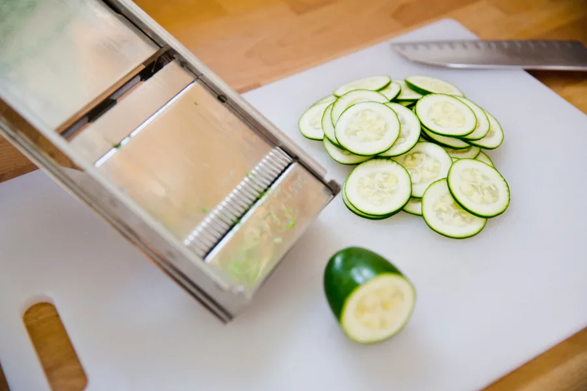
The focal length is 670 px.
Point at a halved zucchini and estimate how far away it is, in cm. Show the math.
Position in the image: (368, 295)
Edges: (335, 253), (396, 333)
Size in pixels = √((396 - 335)² + (333 - 253)²) = 101 px
Physical size ≈ 6.2 cm
Distance = focal length · physical size / size in pixels = 670 · 6.2 / 101 = 41.1 cm
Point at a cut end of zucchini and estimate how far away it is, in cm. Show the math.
Position in the image: (378, 309)
Edges: (346, 334), (409, 283)
Size in pixels = √((409 - 346)² + (334 - 283)²) = 81 px
Physical size ≈ 5.0 cm
Distance = focal length · physical size / size in pixels = 670 · 5.0 / 81 = 41.4 cm
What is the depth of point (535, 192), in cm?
51.1
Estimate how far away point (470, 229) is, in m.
0.479
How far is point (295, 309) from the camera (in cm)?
45.3
